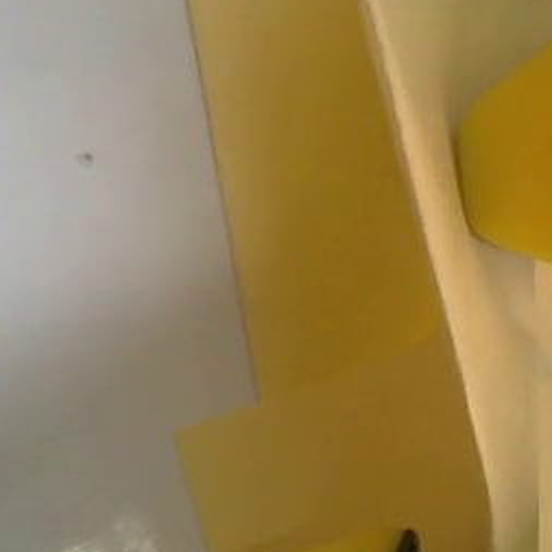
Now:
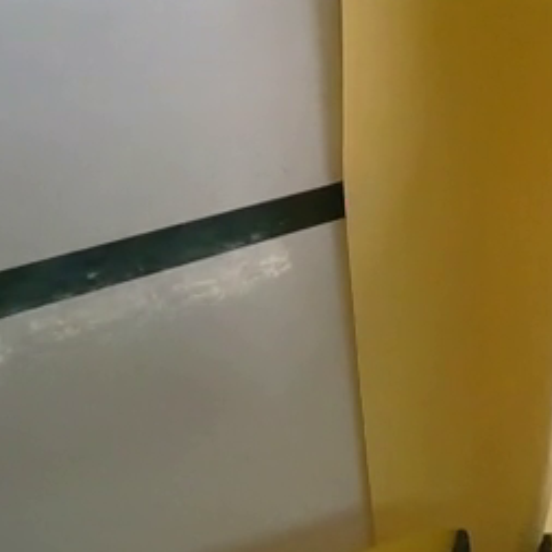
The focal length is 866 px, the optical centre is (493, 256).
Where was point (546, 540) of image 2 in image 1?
on the gripper
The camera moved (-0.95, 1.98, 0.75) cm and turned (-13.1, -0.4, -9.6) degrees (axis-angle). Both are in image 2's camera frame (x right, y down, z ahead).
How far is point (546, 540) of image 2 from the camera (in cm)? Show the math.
Same point in image 1: it moves with the camera, so can't triangulate
Depth ≈ 8.8 cm
